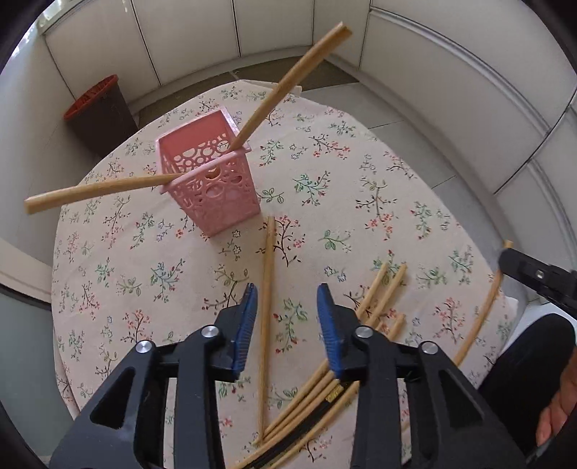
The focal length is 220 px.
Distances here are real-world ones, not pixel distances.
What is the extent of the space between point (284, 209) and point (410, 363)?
0.208 m

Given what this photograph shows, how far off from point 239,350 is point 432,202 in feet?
0.952

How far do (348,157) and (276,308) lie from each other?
21.2cm

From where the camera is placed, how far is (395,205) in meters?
0.250

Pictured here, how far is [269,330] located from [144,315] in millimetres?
144

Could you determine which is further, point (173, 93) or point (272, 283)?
point (173, 93)

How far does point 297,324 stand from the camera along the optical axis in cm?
20.0

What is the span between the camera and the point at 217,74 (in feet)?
2.798

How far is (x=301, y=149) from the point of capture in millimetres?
287

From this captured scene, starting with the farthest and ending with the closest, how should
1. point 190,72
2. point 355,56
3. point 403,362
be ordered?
point 190,72
point 355,56
point 403,362

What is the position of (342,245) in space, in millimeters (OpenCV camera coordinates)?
(57, 10, 231)

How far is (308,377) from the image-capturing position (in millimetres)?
179

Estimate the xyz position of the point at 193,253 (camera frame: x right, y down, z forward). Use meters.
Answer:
(-0.106, 0.019, 0.231)

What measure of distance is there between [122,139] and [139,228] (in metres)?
0.710

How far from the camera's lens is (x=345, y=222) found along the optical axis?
9.51 inches

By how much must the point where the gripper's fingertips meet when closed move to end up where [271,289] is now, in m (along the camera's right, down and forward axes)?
(-0.017, 0.018, 0.084)

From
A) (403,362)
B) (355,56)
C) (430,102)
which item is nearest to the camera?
(403,362)

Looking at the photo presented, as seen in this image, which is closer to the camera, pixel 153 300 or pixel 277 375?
pixel 277 375

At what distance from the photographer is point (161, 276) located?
22.0cm

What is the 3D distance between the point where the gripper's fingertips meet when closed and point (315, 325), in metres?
0.090

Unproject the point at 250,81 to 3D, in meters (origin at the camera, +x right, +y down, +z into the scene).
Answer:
(-0.077, -0.313, 0.368)

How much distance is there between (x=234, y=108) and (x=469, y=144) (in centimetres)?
67.7

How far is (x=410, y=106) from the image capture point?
2.121 feet

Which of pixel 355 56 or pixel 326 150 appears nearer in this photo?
pixel 326 150

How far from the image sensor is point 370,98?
76.5 centimetres

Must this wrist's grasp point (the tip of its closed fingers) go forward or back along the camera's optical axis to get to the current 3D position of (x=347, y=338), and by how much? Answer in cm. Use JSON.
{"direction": "back", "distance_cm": 5.5}

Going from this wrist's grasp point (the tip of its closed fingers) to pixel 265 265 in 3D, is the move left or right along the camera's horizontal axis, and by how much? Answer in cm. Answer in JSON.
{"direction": "left", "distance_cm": 2.3}
